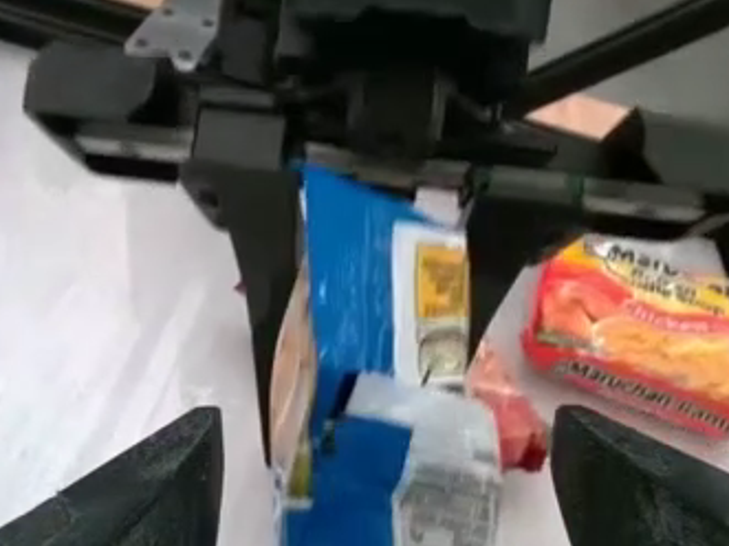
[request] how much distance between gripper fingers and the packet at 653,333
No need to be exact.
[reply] approximately 32 centimetres
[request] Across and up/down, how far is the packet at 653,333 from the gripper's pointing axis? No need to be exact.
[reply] right 16 centimetres and down 8 centimetres
